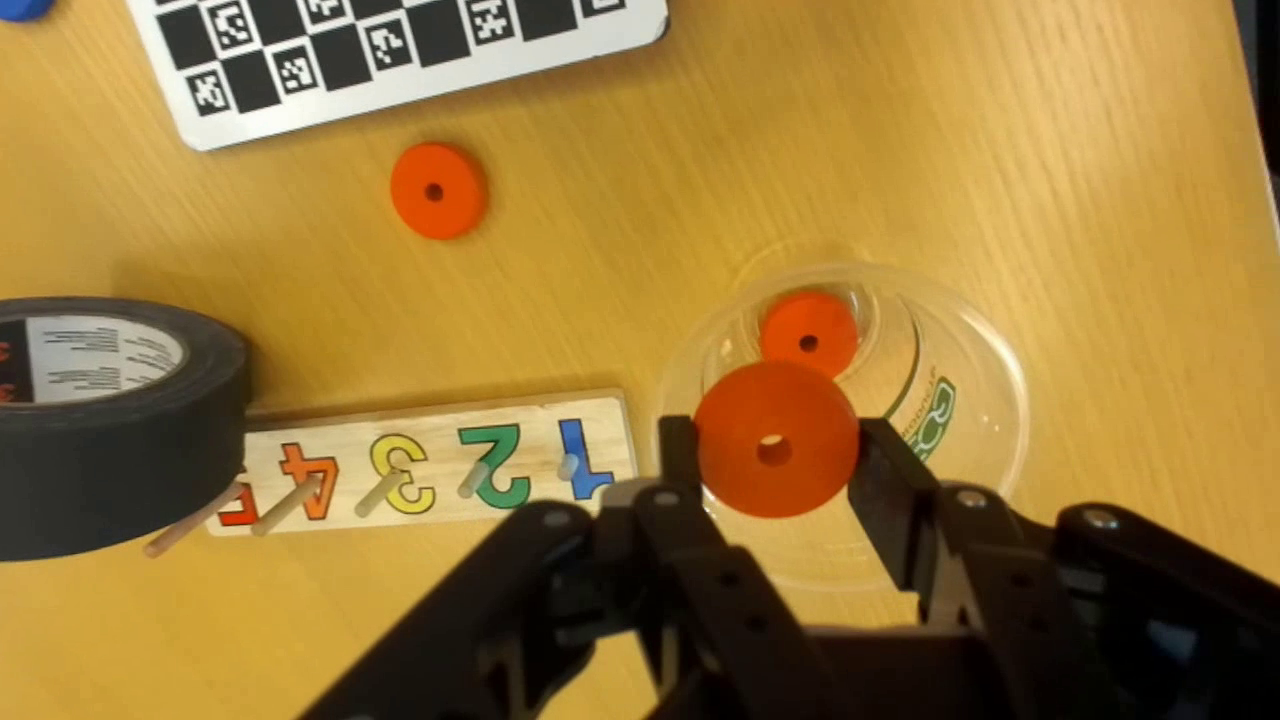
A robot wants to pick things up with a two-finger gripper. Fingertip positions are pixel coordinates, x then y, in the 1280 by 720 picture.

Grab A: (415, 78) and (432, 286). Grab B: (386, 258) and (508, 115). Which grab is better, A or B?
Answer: B

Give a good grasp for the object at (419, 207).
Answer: [[422, 245], [468, 131]]

